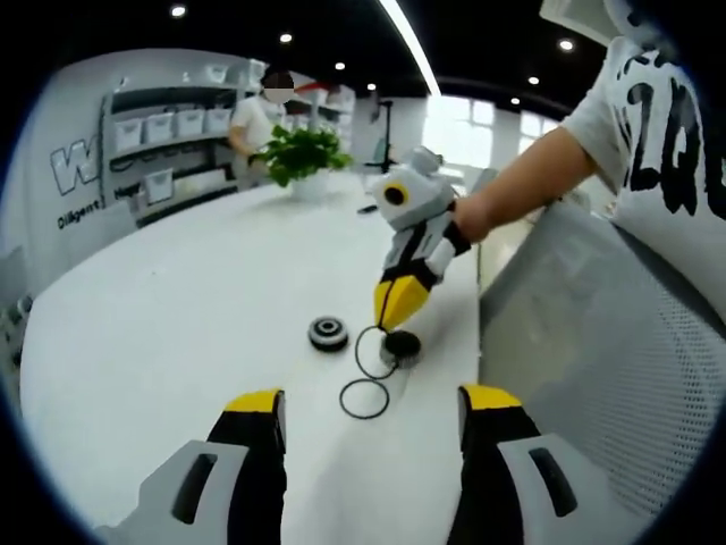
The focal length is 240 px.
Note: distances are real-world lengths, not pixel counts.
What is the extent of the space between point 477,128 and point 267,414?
519.0cm

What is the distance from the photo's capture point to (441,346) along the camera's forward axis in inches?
10.13

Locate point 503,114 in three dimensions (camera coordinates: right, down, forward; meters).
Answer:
(2.679, -3.306, 3.393)

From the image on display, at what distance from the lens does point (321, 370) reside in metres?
0.22

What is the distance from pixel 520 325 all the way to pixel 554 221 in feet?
0.47

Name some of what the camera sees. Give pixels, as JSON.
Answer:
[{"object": "white short-sleeved T-shirt", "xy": [647, 114]}]

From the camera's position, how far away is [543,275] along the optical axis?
24.2cm

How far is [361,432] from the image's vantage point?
168 millimetres

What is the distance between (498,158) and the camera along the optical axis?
12.382 ft

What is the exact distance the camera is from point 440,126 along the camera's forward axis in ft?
12.72

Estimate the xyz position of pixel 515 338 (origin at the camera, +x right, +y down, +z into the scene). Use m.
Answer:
(0.184, 0.073, 0.255)

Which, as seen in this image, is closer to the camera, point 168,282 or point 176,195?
point 168,282

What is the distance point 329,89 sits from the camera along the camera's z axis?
10.335ft

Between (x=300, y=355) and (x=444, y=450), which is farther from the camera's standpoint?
(x=300, y=355)

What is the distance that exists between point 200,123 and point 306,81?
2.47 meters

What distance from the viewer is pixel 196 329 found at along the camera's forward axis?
250mm

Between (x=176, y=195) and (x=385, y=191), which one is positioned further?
(x=176, y=195)

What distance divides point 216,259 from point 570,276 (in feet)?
1.90
